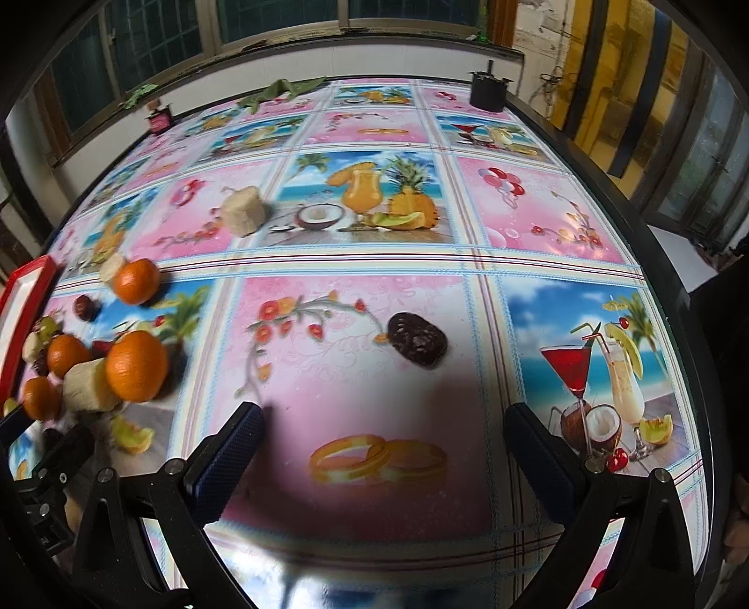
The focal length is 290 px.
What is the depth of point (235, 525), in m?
0.085
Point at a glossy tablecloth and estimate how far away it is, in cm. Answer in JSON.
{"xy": [355, 355], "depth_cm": 13.0}
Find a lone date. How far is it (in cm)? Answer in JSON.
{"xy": [416, 344], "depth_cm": 11.6}
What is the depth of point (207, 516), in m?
0.057
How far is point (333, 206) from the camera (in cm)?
18.7
